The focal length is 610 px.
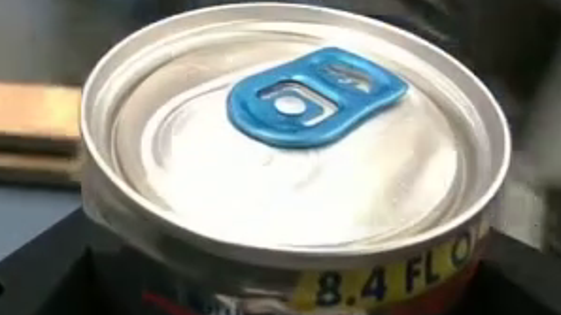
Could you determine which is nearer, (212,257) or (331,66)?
(212,257)

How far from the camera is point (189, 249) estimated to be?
0.255ft

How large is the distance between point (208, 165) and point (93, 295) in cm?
2.3

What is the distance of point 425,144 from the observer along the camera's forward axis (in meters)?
0.092

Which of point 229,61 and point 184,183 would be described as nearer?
point 184,183

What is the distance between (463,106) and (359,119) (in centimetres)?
1.7

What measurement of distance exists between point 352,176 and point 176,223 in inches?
1.01

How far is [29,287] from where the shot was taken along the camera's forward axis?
69mm

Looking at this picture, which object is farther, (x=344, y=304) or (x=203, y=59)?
(x=203, y=59)

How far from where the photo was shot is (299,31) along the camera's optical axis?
0.366 ft

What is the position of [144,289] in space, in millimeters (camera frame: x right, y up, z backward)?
(-19, -18, -85)

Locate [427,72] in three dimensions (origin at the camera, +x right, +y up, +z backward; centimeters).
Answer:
(2.4, 1.4, -10.2)

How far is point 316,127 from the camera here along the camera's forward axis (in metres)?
0.090

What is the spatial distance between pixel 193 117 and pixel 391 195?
0.031 m

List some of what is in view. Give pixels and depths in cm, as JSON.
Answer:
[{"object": "slim blue-and-silver can", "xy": [297, 132], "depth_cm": 8.9}]

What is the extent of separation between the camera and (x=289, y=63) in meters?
0.102

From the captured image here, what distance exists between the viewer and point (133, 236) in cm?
8.1

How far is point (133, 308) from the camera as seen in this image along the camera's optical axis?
86 millimetres
